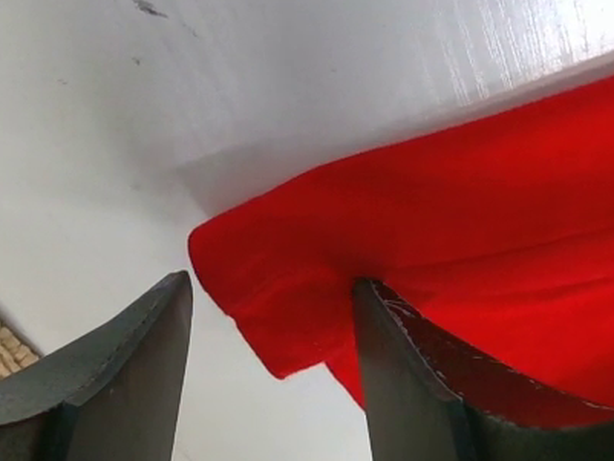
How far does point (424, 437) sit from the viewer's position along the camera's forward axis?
0.081 meters

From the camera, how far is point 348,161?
0.141 meters

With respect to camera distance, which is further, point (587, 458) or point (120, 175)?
point (120, 175)

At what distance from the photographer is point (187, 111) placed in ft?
0.466

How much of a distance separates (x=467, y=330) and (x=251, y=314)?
58 millimetres

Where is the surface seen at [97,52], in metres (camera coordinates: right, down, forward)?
(-0.049, -0.041, 0.136)

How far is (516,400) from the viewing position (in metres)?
0.075

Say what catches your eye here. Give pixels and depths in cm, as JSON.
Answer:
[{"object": "red t-shirt", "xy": [550, 222], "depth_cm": 13.9}]

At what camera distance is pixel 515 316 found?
0.159 metres

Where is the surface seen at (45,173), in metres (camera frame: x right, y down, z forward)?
(-0.073, -0.015, 0.164)

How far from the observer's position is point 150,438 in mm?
105

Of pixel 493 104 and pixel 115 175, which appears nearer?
pixel 493 104

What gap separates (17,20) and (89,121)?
28 millimetres

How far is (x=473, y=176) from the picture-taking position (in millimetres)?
133

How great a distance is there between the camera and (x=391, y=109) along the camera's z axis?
131mm

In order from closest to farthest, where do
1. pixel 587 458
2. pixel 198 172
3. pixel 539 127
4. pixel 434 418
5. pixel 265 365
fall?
pixel 587 458, pixel 434 418, pixel 539 127, pixel 198 172, pixel 265 365

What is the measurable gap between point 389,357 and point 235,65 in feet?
0.231

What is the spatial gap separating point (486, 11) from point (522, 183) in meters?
0.038
